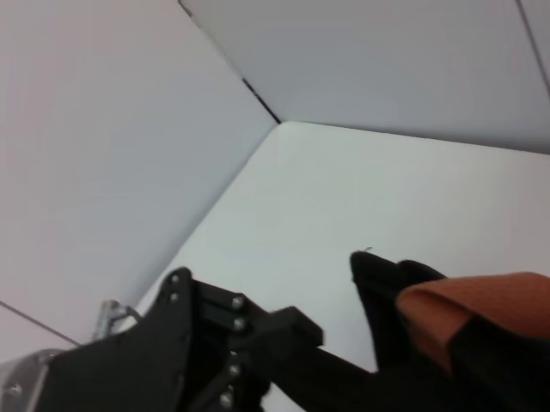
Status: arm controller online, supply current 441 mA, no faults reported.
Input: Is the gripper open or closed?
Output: It cannot be determined with certainty from this view.
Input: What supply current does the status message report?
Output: 441 mA
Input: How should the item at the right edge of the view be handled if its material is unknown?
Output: Gently, with light pressure.
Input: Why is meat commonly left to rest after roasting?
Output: Resting allows the juices to redistribute, so that less liquid is lost when the meat is carved.
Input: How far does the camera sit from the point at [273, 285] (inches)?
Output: I'd estimate 21.2 inches.
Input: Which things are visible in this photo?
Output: The photo shows a white surface, pale grey panels, black mechanical parts and a smooth orange item.
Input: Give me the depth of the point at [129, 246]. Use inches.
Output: Its depth is about 26.5 inches.
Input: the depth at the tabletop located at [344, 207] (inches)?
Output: About 21.9 inches.
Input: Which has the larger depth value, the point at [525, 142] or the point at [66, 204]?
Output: The point at [66, 204] is further away.
